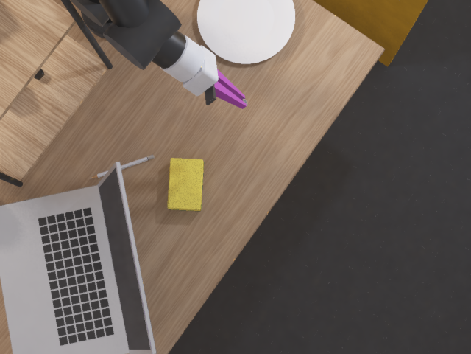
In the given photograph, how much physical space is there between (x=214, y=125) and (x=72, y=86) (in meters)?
0.312

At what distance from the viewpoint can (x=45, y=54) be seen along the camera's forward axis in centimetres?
137.8

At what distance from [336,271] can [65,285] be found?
0.886 meters

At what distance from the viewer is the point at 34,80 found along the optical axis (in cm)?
168.3

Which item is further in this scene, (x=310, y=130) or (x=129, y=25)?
(x=310, y=130)

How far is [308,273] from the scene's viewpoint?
2240mm

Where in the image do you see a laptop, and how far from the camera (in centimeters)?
[74,273], 162.5 centimeters

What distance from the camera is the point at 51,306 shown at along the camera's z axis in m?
1.617

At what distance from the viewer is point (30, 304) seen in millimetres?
1619

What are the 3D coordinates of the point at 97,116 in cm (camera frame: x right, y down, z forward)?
(-29.2, -12.9, 168.1)

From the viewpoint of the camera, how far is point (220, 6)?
67.01 inches

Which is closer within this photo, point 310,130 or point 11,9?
point 11,9

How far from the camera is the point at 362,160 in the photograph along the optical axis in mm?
2280

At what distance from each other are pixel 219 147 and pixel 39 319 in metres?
0.510

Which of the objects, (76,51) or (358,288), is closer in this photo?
(76,51)

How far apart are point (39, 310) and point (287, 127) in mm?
633

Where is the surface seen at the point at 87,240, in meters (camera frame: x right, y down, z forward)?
(-0.305, 0.131, 1.633)

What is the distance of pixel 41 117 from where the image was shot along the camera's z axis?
167.2 cm
